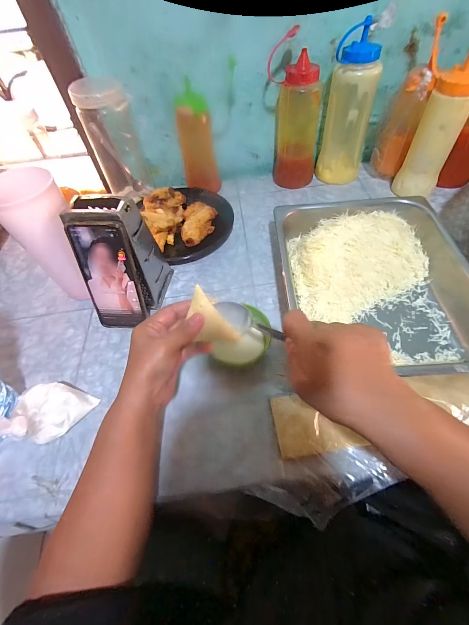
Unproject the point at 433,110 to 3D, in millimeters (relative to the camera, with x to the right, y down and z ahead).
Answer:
(332, -337, 476)

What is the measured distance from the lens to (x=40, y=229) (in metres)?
0.385

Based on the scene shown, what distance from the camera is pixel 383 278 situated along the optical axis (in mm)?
447

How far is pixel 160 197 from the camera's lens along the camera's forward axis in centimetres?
58.4

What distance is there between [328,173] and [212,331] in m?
0.495

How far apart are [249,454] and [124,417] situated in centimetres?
14.6

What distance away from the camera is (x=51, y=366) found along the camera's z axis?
1.393 feet

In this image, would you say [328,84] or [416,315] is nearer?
[416,315]

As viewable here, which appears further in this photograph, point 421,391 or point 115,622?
point 421,391

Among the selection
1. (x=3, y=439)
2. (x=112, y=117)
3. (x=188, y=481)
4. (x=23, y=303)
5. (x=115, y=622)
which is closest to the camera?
(x=115, y=622)

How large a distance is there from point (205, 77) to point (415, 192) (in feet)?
1.486

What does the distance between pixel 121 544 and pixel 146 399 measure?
128 millimetres

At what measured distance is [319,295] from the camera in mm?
432

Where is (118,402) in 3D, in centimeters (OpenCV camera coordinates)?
(-12.1, 9.3, 29.7)

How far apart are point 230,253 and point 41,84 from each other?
20.19 inches

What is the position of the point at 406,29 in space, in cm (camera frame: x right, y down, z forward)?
(29.9, -49.1, 49.5)

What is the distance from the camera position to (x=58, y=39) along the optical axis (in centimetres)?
47.5

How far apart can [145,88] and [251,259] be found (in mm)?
378

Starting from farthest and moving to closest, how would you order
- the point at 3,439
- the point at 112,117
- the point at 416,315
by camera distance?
the point at 112,117 > the point at 416,315 > the point at 3,439

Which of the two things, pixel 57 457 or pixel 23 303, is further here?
pixel 23 303

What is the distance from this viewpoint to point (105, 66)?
497 millimetres

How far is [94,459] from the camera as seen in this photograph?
28.6 centimetres

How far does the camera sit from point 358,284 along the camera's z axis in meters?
0.439
